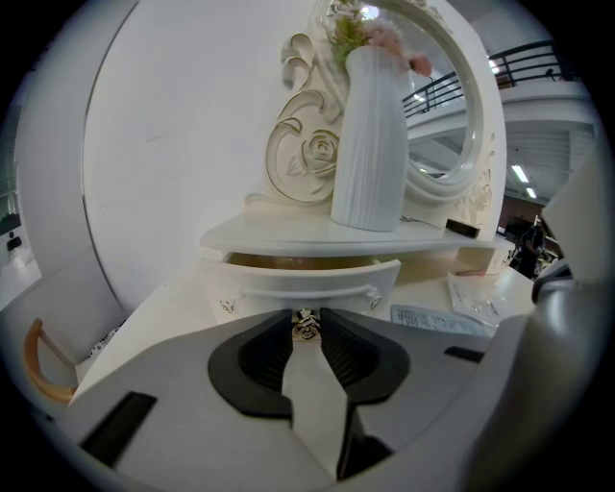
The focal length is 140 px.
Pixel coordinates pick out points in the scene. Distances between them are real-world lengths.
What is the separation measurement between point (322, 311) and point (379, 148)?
0.16 metres

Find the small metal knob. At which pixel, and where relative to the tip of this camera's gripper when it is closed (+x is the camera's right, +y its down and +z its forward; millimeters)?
[306,326], offset (-8, 10, -9)

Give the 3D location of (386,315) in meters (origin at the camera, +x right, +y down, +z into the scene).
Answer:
(0.095, 0.086, 0.149)

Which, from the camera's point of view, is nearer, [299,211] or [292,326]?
[292,326]

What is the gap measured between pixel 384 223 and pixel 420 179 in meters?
0.17

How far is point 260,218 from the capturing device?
0.18 meters

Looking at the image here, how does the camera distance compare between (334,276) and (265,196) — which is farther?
(265,196)

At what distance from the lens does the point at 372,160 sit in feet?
0.43

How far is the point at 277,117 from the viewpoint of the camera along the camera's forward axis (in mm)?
174

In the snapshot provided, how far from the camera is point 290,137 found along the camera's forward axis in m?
0.19

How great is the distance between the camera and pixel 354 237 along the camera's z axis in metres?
0.13

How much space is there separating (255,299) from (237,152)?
0.21 m

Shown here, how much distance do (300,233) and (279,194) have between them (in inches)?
4.33

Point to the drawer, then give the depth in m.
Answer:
(298, 284), 0.099 m

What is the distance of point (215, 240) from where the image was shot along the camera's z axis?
11.1 cm

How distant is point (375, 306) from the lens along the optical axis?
0.392ft

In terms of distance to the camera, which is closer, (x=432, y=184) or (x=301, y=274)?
(x=301, y=274)

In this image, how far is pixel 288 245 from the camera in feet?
0.36

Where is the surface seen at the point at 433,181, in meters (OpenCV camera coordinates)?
(0.251, -0.123, 0.219)
